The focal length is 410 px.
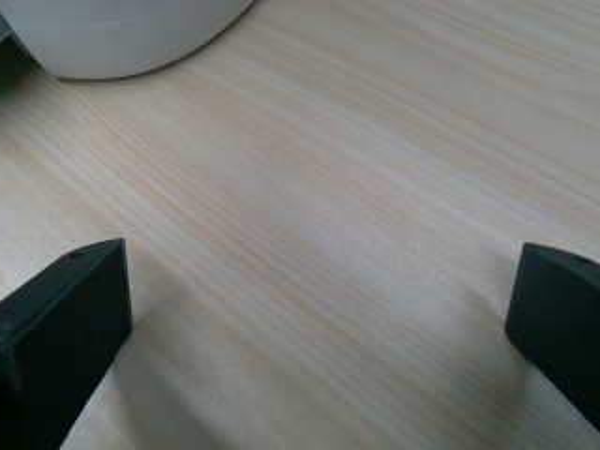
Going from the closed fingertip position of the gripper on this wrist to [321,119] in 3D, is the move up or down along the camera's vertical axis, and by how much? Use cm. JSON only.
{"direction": "up", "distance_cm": 4.0}

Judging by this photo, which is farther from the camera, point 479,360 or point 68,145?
point 68,145

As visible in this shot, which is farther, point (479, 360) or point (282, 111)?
point (282, 111)

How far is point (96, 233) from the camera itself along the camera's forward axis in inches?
4.26

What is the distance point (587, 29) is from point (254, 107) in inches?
5.08

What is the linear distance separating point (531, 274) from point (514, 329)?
23mm

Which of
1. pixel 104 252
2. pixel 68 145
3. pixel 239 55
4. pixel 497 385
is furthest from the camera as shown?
pixel 239 55

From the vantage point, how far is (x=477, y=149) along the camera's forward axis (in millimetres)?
128

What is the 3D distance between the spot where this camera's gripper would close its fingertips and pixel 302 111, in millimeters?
47

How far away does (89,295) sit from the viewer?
0.216ft

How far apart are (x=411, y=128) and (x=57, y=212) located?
0.108 meters

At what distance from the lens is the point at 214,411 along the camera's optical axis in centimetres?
9.0

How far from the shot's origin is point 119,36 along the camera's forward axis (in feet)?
0.386

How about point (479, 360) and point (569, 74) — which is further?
point (569, 74)

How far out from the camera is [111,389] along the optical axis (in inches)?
3.58

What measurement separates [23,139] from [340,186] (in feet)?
0.323

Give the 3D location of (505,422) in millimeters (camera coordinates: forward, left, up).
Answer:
(93, -46, -44)

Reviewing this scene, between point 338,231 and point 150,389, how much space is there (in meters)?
0.061

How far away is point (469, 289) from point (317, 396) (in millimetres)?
47

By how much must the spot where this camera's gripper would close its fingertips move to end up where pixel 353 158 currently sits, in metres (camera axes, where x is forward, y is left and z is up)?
(0.011, -0.014, 0.027)

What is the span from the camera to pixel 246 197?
0.379 feet

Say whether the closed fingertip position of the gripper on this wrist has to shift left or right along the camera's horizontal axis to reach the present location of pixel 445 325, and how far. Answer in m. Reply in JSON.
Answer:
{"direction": "right", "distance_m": 0.033}

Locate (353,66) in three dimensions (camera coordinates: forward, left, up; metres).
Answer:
(0.142, -0.018, 0.055)

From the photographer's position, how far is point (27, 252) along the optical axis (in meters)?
0.104

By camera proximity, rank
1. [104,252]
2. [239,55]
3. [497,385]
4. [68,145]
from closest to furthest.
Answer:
[104,252] < [497,385] < [68,145] < [239,55]

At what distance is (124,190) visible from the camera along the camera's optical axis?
11.5 centimetres

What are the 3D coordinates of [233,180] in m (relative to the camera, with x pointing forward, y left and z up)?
(0.118, 0.019, 0.013)
